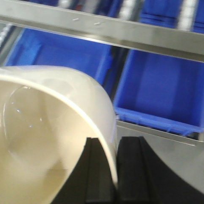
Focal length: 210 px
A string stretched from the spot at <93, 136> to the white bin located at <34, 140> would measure 5 centimeters.
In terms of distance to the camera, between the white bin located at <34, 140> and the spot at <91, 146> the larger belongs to the white bin located at <34, 140>.
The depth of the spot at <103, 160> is 9 centimeters.
